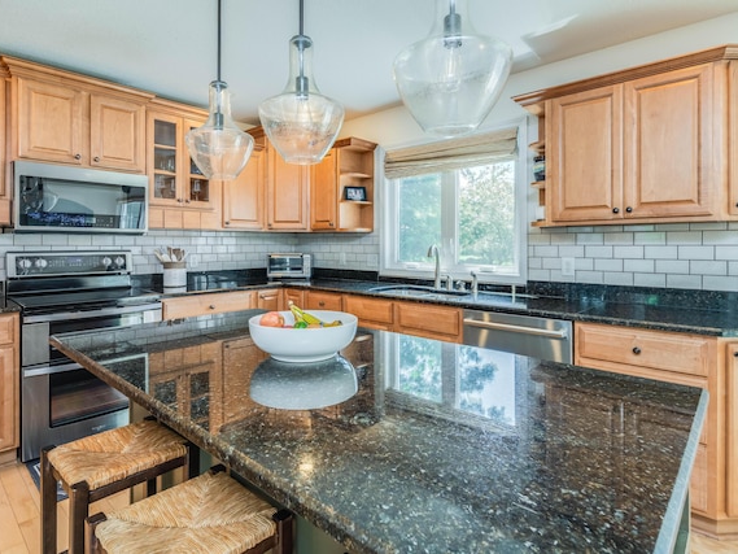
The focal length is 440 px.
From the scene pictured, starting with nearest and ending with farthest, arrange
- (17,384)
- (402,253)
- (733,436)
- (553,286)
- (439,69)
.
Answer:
(439,69) < (733,436) < (17,384) < (553,286) < (402,253)

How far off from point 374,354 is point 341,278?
283cm

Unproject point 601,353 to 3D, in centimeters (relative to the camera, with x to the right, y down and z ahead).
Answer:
(113, 37, 220)

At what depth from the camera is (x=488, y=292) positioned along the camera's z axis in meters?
3.28

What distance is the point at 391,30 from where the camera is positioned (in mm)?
2443

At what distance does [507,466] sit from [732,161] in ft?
7.29

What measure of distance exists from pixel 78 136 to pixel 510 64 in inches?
113

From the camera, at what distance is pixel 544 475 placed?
0.70m

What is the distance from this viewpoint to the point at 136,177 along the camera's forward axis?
3.10 metres

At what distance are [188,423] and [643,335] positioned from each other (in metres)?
2.02

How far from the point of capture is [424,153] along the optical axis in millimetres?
3551

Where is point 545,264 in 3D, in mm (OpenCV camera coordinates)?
(1178, -87, 3015)

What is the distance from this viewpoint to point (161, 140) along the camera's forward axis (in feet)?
11.0

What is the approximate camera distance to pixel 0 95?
259 cm

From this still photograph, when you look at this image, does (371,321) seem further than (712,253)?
Yes

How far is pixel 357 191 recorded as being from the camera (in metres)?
3.88

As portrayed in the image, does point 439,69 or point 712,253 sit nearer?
point 439,69

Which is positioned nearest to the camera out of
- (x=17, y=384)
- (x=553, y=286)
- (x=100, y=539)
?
(x=100, y=539)

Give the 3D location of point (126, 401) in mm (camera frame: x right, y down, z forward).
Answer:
(-1555, 798, 2792)

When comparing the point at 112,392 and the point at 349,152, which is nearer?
the point at 112,392

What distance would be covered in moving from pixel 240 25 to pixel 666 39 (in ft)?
7.74

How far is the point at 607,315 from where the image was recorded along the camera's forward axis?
2247 mm

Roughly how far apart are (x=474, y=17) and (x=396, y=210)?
1.77m
